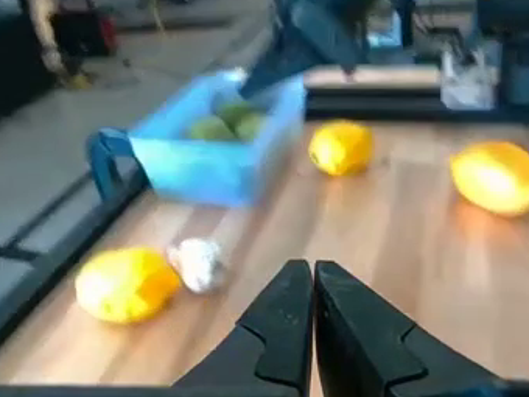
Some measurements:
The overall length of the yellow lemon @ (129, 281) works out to 7.2 centimetres.
